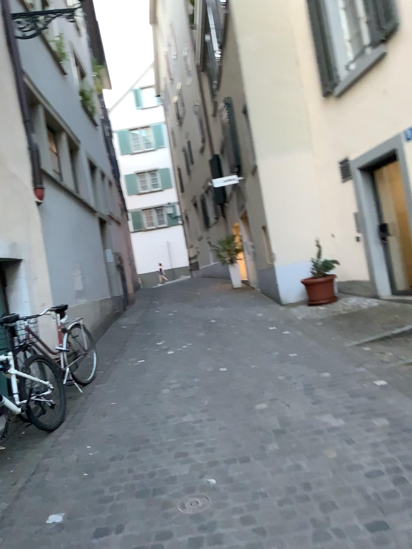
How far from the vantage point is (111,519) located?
240 centimetres

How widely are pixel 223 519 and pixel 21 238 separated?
3.49 meters

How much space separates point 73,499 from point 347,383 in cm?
230

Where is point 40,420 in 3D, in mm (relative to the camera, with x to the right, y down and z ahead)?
(-1354, 1253, 3768)

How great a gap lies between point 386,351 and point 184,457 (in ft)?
8.11

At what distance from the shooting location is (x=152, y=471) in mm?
2826

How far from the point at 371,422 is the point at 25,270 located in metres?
3.55

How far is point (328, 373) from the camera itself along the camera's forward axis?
4121 millimetres

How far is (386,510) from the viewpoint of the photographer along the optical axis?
213cm

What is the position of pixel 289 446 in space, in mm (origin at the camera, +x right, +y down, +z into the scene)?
(535, 1122, 2885)

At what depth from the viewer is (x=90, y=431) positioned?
3652 millimetres

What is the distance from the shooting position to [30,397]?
3621 mm

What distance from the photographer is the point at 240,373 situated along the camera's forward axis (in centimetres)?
457

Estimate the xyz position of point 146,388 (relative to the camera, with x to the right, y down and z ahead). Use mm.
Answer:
(-594, 1204, 4594)

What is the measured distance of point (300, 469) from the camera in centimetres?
259

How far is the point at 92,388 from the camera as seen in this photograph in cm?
489
